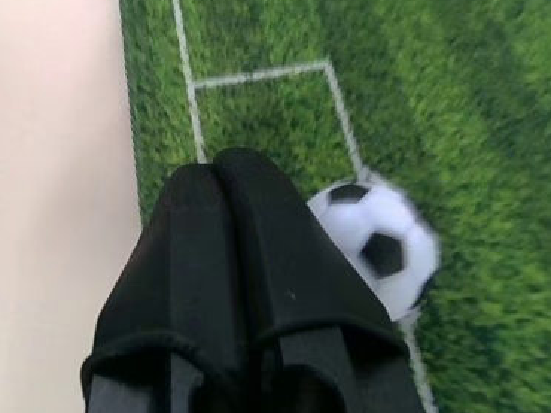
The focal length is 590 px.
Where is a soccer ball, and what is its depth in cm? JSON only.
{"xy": [371, 221], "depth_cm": 9.2}
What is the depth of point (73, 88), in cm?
13.6
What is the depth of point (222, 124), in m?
0.121
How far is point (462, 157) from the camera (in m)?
0.113
